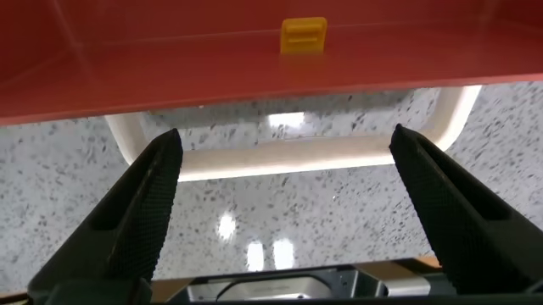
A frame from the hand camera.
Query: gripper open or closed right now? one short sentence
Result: The gripper is open.
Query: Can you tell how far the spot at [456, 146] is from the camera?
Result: ~173 mm
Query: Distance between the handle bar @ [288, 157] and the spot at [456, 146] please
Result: ~119 mm
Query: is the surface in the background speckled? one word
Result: Yes
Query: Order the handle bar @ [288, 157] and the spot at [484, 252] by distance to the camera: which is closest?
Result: The spot at [484, 252]
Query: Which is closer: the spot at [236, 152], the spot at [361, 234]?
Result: The spot at [236, 152]
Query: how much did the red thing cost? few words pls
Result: Can't tell from the photo.
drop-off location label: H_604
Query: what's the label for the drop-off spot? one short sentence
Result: The drop-off label is H_604.
